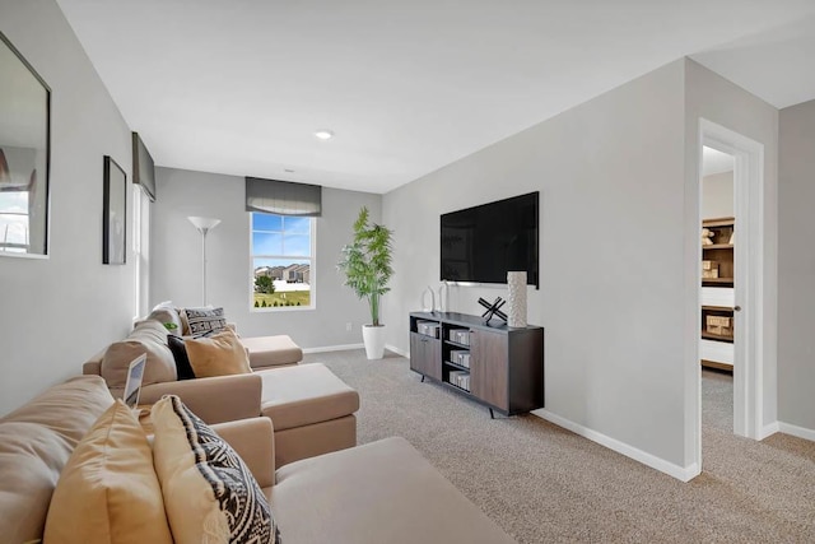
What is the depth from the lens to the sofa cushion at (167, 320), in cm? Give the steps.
Opposite edges: (150, 312), (182, 333)
Physical size parallel to the image plane: about 32.5 cm
Apparent size = sqrt((182 - 150)^2 + (333 - 312)^2) = 38 px
Focal length: about 370 px
Depth = focal length * physical size / apparent size = 370 * 32.5 / 38 = 316.4 cm
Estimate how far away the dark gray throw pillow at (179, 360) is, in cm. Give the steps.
Opposite edges: (173, 335), (186, 379)
Physical size parallel to the image plane: about 27.2 cm
Apparent size = sqrt((186 - 173)^2 + (379 - 335)^2) = 46 px
Depth = focal length * physical size / apparent size = 370 * 27.2 / 46 = 218.8 cm
